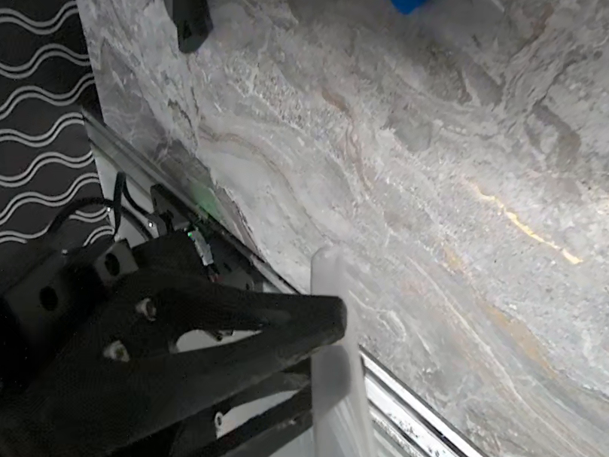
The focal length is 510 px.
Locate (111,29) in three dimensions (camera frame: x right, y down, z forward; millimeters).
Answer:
(-180, -177, 530)

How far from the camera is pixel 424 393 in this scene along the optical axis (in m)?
0.329

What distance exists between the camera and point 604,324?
0.686 feet

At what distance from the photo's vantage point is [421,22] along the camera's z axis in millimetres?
239

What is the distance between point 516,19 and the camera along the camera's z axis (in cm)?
20.1

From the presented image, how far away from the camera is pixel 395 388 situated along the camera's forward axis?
13.87 inches

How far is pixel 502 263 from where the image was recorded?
24.3cm

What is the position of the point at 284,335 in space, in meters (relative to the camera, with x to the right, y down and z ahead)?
(-0.005, 0.030, 0.154)

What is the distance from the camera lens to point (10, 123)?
2.078 feet

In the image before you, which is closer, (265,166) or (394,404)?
(394,404)

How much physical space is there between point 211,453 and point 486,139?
16.9 centimetres

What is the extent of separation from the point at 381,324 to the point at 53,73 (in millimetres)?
502

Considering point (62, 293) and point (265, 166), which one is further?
point (265, 166)

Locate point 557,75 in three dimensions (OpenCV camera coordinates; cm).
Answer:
(10.2, -5.7, 19.4)

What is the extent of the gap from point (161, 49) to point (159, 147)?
10.7cm

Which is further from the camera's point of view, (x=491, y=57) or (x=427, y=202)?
(x=427, y=202)

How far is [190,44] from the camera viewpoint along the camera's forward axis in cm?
38.5

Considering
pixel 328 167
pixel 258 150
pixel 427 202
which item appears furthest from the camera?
pixel 258 150

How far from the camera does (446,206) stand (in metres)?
0.261

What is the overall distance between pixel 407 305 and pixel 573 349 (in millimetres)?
108

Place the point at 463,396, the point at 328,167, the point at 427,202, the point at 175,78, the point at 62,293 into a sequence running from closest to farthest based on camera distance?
the point at 62,293, the point at 427,202, the point at 463,396, the point at 328,167, the point at 175,78

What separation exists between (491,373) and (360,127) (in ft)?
0.498
